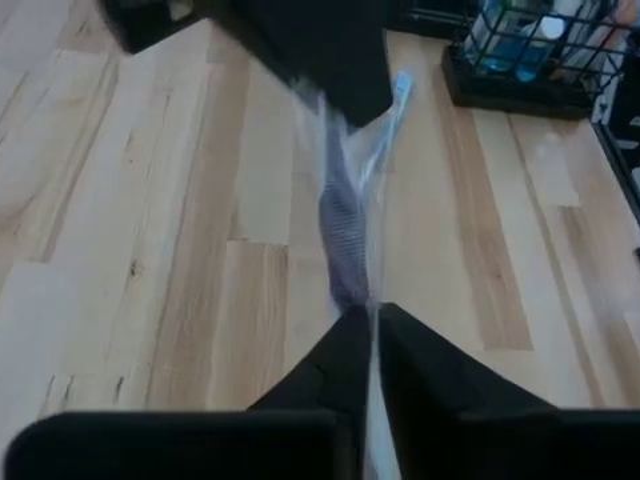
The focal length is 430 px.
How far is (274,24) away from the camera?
94mm

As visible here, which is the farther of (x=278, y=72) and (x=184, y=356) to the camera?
(x=184, y=356)

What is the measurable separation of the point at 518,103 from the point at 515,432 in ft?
1.524

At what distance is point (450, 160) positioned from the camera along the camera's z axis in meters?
0.391

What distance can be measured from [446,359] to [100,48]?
44.3 cm

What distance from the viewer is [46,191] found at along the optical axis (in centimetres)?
31.3

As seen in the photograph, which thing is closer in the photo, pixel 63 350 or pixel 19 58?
pixel 63 350

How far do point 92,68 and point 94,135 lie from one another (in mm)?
82

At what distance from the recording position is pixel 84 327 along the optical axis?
266mm

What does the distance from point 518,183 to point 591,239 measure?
7.9 centimetres

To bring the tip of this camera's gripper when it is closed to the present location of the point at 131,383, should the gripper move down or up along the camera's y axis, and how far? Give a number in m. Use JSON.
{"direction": "down", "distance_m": 0.063}

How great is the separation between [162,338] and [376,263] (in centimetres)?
15.5

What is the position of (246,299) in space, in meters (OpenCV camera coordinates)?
(-0.049, 0.040, 0.291)

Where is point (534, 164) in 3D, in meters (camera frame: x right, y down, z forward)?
(0.206, -0.072, 0.407)

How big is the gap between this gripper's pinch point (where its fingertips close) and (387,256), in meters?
0.219

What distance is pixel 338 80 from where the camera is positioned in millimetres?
100

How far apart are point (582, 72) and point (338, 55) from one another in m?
0.448

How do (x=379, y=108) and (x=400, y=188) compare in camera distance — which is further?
(x=400, y=188)

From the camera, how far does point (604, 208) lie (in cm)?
38.9

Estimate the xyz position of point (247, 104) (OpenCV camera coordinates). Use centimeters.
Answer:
(-6.5, -12.1, 39.1)

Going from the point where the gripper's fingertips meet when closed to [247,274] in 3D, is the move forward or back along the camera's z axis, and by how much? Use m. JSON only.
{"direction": "forward", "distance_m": 0.192}

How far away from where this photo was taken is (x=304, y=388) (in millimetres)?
63

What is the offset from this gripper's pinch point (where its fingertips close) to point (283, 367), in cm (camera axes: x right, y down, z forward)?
(-3.7, 5.9, 16.1)

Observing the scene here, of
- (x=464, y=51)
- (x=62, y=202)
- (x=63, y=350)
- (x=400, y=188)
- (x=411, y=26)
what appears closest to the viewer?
(x=63, y=350)

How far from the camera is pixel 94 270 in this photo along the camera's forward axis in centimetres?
28.6

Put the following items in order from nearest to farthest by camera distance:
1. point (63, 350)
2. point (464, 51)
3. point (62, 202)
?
1. point (63, 350)
2. point (62, 202)
3. point (464, 51)

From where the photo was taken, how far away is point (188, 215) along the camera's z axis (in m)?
0.319
